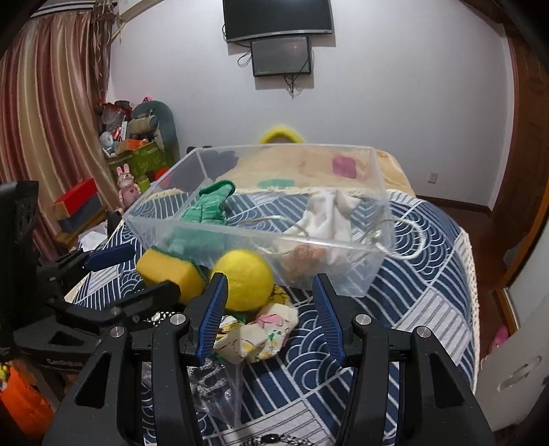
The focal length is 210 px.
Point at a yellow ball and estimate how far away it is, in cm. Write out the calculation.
Location: (245, 280)
Opposite edges: (232, 250), (256, 308)
Size in the image = sqrt((256 - 232)^2 + (308 - 250)^2) = 63 px
Actual size ≈ 4.7 cm
Distance = focal length * actual size / size in the image = 210 * 4.7 / 63 = 15.7 cm
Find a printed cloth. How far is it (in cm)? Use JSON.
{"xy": [257, 336], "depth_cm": 12.9}
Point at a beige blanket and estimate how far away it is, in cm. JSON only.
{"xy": [343, 165], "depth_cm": 24.8}
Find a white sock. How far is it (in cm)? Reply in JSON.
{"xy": [326, 216], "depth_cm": 17.6}
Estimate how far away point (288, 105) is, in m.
1.339
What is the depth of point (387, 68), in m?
0.978
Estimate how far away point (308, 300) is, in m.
0.182
